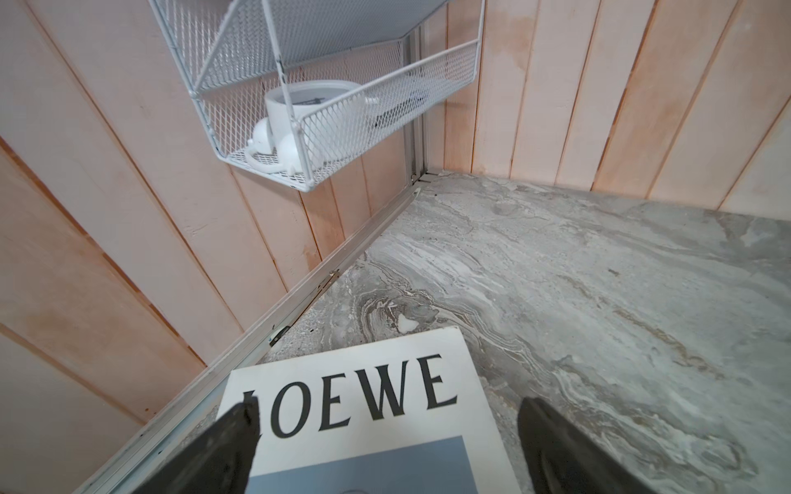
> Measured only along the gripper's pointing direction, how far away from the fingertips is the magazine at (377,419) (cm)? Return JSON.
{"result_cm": 6.1}
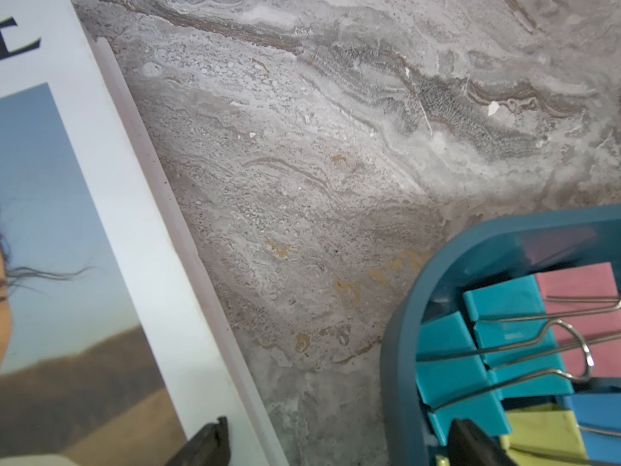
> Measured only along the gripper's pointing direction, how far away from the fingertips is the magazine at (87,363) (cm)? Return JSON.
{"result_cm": 0.6}
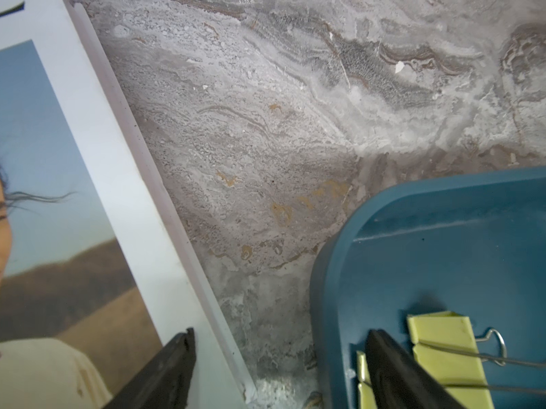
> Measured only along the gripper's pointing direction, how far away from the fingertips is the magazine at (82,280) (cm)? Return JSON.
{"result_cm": 0.8}
